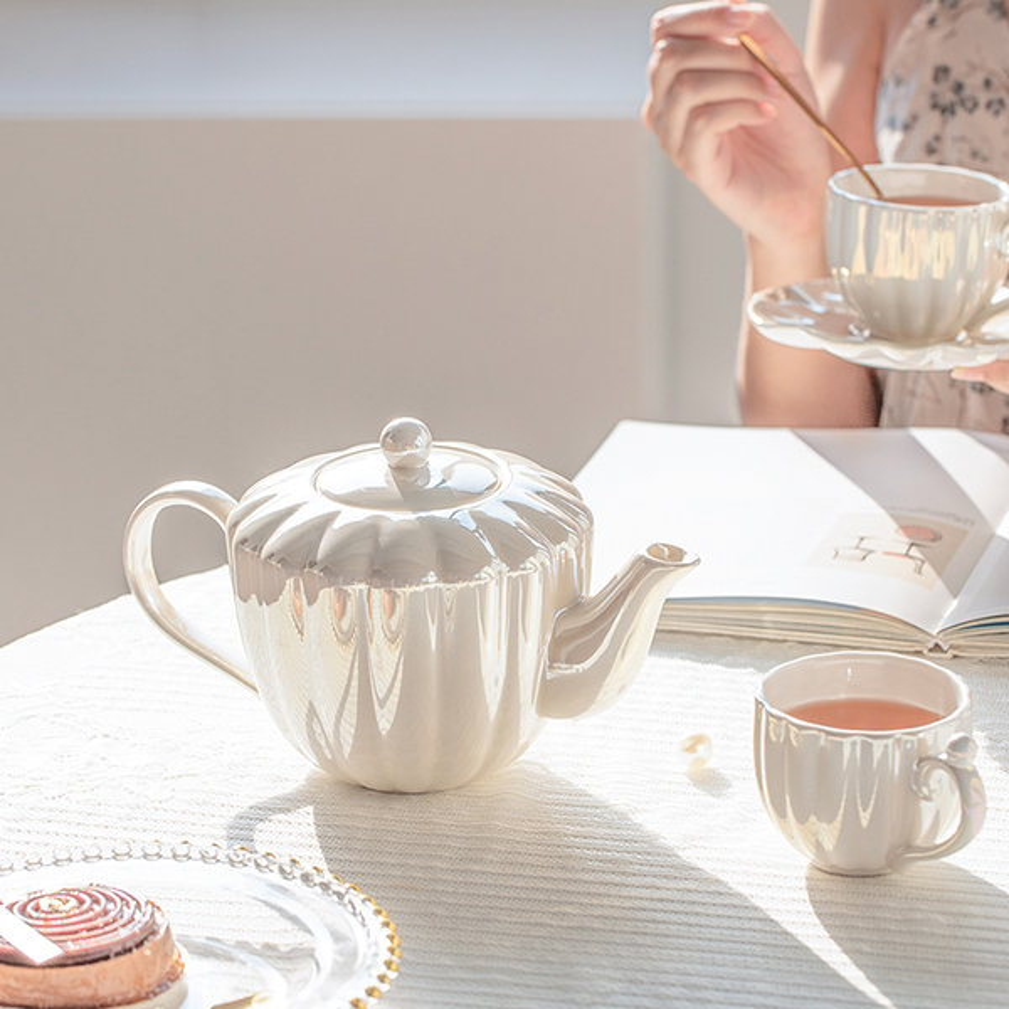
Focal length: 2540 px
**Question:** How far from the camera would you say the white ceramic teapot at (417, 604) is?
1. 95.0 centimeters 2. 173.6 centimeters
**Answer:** 1.

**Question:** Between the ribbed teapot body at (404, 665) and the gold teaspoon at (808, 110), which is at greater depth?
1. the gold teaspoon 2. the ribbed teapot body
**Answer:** 1.

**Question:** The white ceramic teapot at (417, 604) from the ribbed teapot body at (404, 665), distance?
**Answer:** 2.6 centimeters

